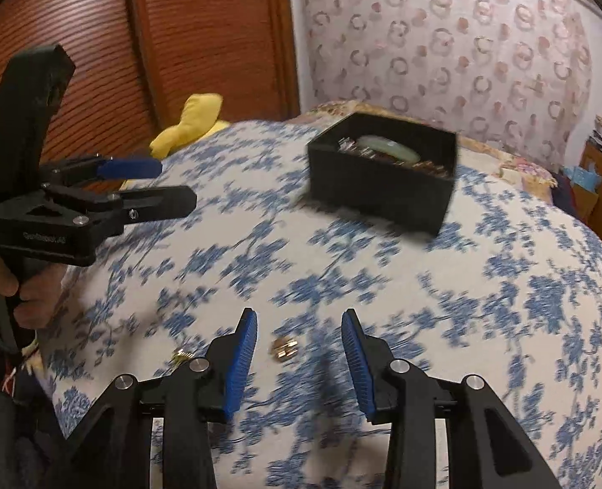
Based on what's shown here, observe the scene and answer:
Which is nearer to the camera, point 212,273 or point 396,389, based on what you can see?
point 396,389

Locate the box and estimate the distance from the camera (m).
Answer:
[385,179], 0.192 m

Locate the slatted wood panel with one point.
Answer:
(70,32)

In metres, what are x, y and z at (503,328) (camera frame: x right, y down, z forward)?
(0.142, 0.057, 0.132)

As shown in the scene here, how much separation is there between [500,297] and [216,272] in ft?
0.726

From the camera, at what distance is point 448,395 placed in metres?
0.063

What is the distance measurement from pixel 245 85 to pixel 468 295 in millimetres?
1175

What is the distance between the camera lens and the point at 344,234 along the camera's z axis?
8.31 inches

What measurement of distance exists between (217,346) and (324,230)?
148mm

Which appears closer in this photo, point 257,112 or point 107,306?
point 107,306

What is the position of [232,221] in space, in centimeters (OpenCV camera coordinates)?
(-6.4, -2.2, 23.7)

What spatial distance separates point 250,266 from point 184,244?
7.5cm

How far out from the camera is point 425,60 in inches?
53.81

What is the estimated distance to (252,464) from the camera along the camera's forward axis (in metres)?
0.096

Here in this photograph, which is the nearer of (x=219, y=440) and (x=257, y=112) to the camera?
(x=219, y=440)

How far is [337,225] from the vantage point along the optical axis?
0.723 feet

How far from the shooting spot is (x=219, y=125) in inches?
25.76

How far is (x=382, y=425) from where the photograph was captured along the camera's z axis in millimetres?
106

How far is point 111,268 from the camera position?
0.205 metres
